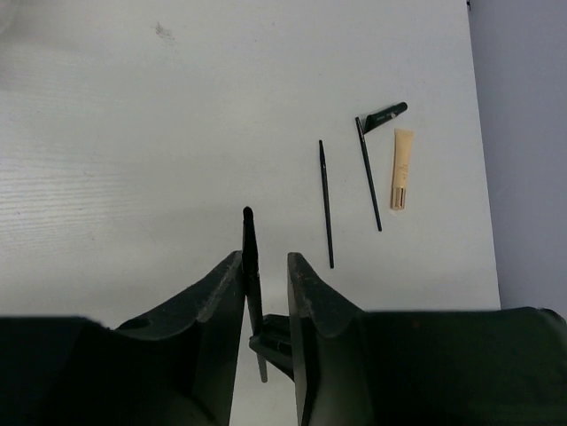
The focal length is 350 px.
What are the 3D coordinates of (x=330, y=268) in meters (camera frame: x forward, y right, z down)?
(0.434, 0.063, 0.062)

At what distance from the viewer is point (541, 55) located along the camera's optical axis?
25.13 inches

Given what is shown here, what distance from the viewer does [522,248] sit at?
0.684 m

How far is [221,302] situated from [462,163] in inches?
25.64

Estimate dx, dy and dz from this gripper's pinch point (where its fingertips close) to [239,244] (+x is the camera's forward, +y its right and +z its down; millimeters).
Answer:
(217, -37, 11)

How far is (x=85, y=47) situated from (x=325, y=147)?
27.6 centimetres

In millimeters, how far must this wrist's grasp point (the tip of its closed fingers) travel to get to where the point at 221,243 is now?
213

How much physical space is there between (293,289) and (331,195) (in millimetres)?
350

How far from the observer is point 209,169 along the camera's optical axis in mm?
353

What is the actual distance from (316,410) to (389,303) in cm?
45.9

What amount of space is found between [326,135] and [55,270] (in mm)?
329

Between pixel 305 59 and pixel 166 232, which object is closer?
pixel 166 232

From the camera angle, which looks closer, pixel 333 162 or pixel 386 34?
pixel 333 162

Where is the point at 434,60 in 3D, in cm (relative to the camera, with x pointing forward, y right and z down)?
(60.0, 27.0, -27.5)

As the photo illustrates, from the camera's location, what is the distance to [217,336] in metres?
0.082

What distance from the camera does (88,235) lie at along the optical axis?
0.289 metres

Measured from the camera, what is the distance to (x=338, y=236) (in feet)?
1.461

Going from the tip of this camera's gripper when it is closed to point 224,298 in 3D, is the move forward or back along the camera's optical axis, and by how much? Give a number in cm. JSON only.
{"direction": "back", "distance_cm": 5.6}

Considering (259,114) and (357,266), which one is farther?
(357,266)

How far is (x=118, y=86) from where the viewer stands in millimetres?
310

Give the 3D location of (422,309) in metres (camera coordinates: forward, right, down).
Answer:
(0.532, 0.219, 0.140)

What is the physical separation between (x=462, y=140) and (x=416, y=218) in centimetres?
21.1

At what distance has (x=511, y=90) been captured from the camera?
2.233 ft

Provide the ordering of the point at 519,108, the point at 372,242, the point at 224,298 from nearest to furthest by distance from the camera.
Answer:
the point at 224,298 < the point at 372,242 < the point at 519,108

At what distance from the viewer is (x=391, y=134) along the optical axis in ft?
1.700

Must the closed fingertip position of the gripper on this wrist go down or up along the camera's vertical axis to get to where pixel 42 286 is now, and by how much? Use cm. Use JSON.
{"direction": "down", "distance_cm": 3.6}

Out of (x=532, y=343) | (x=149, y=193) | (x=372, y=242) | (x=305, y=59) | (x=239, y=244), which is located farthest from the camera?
(x=372, y=242)
